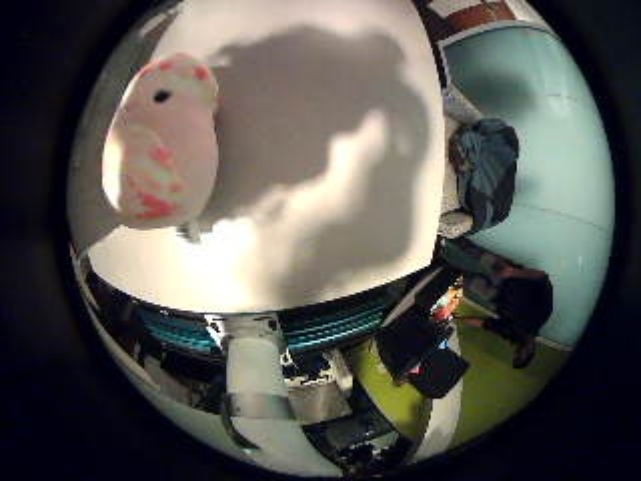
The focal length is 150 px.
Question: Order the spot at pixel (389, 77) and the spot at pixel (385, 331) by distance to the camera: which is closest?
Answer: spot at pixel (389, 77)

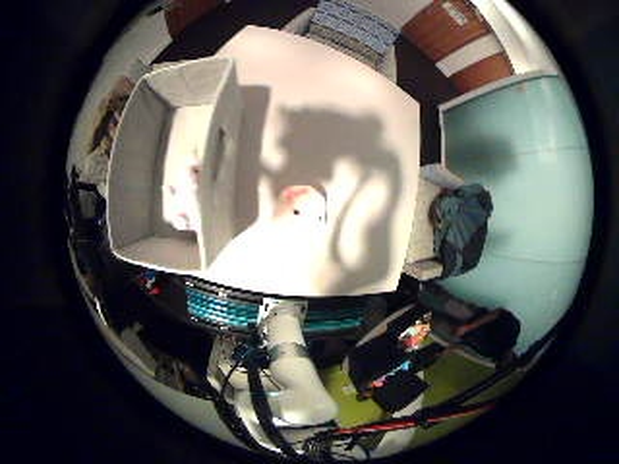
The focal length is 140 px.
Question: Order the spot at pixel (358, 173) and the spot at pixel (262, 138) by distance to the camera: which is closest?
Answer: spot at pixel (262, 138)

